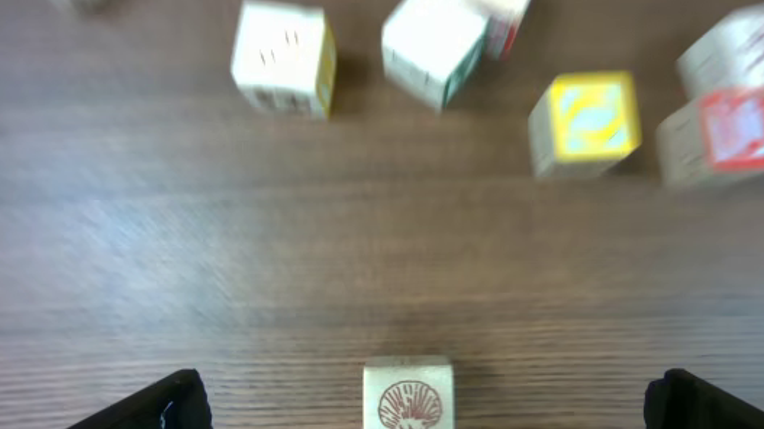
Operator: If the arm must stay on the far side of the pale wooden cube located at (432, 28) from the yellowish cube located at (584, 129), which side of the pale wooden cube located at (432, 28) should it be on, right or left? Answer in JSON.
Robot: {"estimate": "left"}
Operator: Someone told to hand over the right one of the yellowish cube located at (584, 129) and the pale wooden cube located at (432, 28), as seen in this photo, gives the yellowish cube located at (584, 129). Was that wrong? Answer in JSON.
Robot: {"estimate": "no"}
